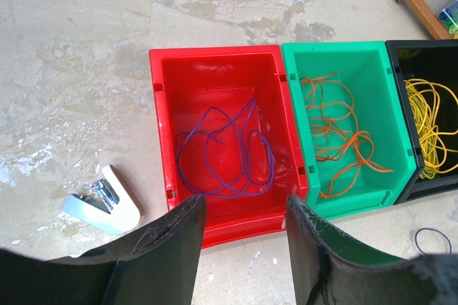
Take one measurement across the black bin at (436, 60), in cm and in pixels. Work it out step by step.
Actual size ≈ 18.3 cm
Edges: (439, 40), (448, 190)
Size in the image = sqrt((448 - 439)^2 + (190 - 40)^2) = 150 px
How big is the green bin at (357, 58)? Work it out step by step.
Actual size ≈ 18.3 cm
Edges: (338, 42), (365, 210)
Size in the image = sqrt((365 - 338)^2 + (210 - 42)^2) = 170 px
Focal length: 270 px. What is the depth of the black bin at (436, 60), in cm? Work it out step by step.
Depth = focal length * actual size / size in the image = 270 * 18.3 / 150 = 32.9 cm
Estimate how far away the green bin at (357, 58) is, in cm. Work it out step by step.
Depth = focal length * actual size / size in the image = 270 * 18.3 / 170 = 29.1 cm
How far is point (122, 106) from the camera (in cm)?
29.1
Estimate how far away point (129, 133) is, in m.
0.288
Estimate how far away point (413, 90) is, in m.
0.357
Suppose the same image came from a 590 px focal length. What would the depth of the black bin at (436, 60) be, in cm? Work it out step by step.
Depth = focal length * actual size / size in the image = 590 * 18.3 / 150 = 72.0 cm
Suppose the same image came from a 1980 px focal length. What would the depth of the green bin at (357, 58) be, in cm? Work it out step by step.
Depth = focal length * actual size / size in the image = 1980 * 18.3 / 170 = 213.1 cm
